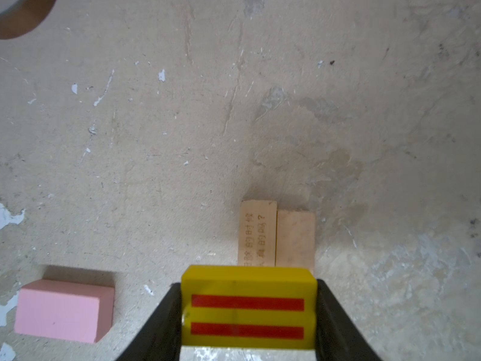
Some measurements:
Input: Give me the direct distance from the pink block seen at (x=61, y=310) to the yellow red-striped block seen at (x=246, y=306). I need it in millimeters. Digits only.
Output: 143
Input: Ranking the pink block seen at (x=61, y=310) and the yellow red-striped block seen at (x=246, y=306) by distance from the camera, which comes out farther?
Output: pink block
